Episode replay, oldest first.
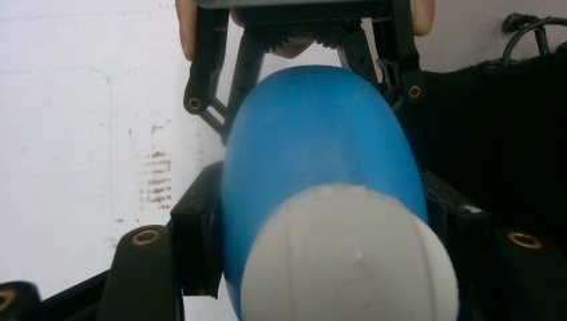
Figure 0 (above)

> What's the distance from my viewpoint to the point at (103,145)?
36.6 centimeters
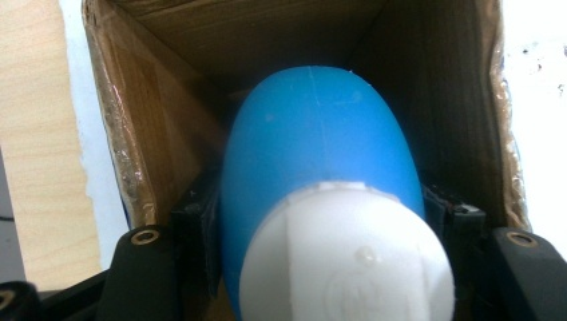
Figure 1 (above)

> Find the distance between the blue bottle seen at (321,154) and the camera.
7.0 centimeters
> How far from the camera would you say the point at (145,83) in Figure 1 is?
8.7 centimeters
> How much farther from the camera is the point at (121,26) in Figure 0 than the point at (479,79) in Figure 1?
30.2 centimeters
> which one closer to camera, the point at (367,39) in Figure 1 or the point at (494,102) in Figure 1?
the point at (494,102) in Figure 1
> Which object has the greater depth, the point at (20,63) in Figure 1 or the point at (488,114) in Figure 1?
the point at (20,63) in Figure 1
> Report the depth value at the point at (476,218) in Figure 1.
6.8 centimeters
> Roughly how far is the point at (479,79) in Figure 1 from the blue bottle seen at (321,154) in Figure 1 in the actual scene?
4.6 centimeters
